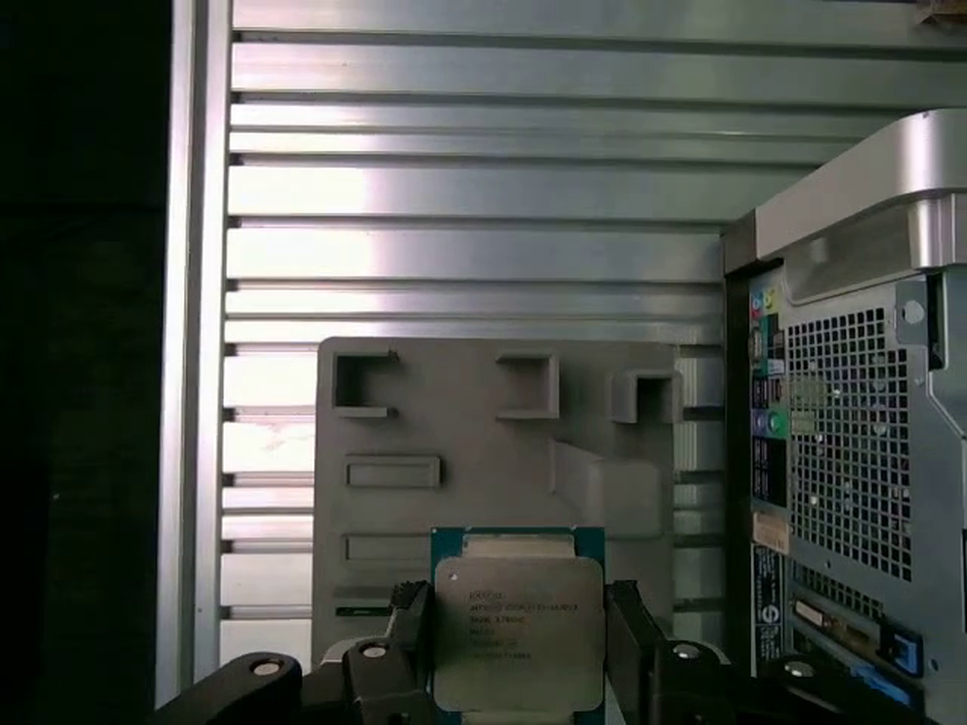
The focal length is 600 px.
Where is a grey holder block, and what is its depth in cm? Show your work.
Pixel: (639, 393)
Edges: (607, 397), (680, 394)
Span in the image = sqrt((680 - 607)^2 + (397 - 394)^2) = 73 px
True span: about 4.4 cm
Distance = focal length * true span / span in the image = 600 * 4.4 / 73 = 36.2 cm
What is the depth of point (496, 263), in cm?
37.4
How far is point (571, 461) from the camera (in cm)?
29.6
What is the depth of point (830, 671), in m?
0.11
